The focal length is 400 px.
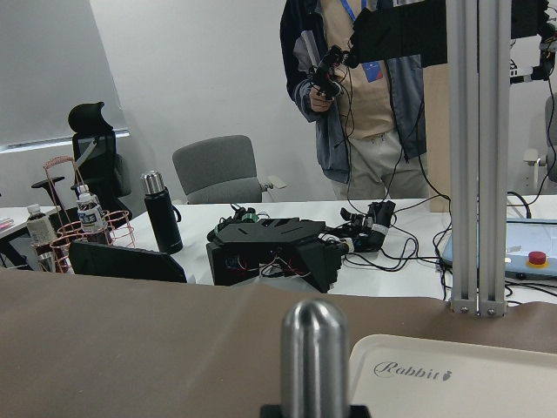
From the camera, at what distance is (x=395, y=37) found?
101.8cm

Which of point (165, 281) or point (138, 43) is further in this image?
point (138, 43)

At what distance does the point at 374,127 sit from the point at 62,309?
119.3 cm

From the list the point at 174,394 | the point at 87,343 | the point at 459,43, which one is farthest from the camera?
the point at 87,343

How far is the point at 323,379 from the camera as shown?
0.325 feet

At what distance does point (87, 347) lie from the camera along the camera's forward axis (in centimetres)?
64.4

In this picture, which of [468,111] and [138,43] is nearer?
[468,111]

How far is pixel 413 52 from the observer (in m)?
1.016

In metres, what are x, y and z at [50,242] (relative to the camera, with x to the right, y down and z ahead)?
(-0.636, 0.097, 1.118)

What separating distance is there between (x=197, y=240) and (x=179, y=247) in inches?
2.39

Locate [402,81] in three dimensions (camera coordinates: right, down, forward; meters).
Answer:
(0.445, -0.457, 1.455)

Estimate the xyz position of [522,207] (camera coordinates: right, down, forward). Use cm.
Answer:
(63.5, 0.0, 105.0)

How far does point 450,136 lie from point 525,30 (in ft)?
2.162

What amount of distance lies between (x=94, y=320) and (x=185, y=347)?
0.736 feet

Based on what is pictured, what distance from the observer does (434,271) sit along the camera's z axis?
869mm

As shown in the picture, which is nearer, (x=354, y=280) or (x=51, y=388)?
(x=51, y=388)

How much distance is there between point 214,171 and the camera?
2226mm

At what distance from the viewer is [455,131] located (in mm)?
471

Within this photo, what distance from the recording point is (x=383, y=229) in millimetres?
954

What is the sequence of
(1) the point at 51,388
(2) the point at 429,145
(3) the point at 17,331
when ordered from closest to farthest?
(1) the point at 51,388, (3) the point at 17,331, (2) the point at 429,145

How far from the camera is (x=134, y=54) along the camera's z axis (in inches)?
110.62

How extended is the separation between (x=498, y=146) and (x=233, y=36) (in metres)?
2.338

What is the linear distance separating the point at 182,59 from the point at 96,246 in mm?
2076
